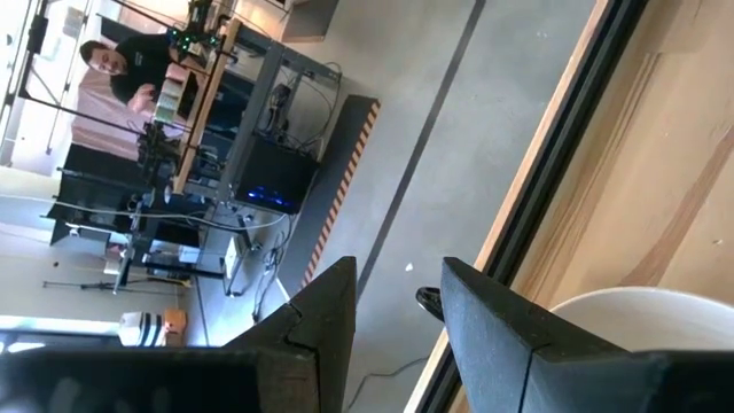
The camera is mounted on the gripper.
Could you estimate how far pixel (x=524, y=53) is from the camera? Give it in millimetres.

1508 millimetres

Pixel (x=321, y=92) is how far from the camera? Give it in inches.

122.4 inches

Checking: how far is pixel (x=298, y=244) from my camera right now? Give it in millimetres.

2772 millimetres

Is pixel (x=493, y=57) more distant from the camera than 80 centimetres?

yes

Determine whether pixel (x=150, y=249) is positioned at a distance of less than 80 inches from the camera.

no

